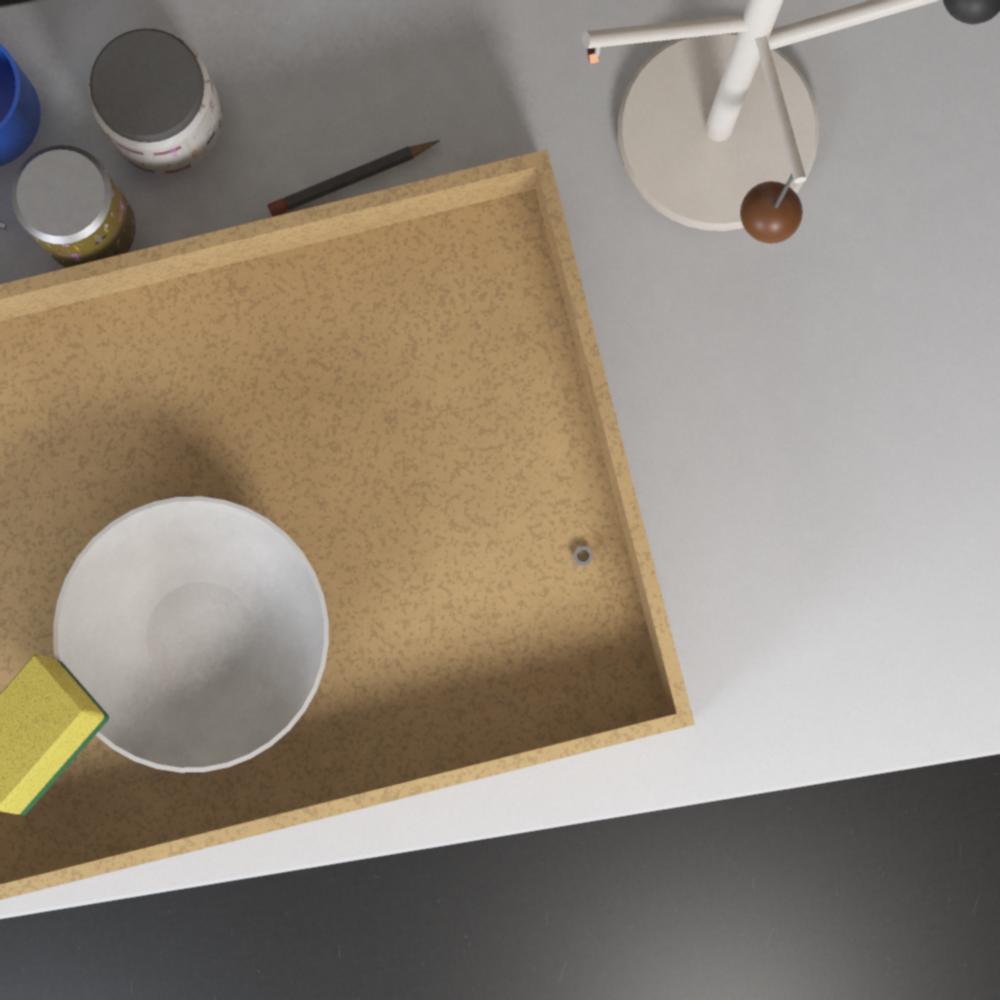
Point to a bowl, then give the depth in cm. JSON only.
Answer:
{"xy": [193, 632], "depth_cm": 179.7}

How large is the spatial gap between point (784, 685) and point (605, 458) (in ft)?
0.658

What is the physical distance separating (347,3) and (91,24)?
7.16 inches

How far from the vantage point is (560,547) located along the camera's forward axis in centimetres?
180.6

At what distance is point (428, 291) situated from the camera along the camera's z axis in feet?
5.976

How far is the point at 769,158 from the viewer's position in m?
1.819

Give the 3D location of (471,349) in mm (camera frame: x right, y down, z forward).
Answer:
(-20, -105, 1818)

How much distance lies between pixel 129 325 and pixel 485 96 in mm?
298

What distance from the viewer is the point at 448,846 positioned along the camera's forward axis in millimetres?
2389

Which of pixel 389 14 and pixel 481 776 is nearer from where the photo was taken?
pixel 481 776

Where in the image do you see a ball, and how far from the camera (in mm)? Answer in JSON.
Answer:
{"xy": [768, 216], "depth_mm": 1636}

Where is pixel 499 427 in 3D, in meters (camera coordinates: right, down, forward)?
(0.000, -0.051, 1.813)

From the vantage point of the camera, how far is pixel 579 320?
174.7cm

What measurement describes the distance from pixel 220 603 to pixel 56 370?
201mm

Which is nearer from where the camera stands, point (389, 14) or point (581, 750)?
point (581, 750)

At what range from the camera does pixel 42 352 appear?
1.818 metres

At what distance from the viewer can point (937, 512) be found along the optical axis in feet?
5.942

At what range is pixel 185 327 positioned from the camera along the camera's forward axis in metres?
1.819
